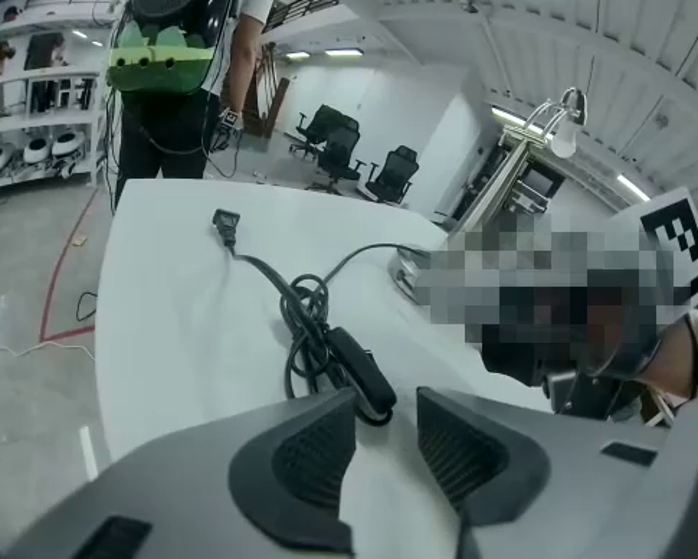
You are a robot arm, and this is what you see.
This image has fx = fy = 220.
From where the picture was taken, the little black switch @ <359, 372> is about 0.13 meters away.
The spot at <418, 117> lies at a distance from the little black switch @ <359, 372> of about 3.97 meters.
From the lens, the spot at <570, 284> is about 0.07 meters away.
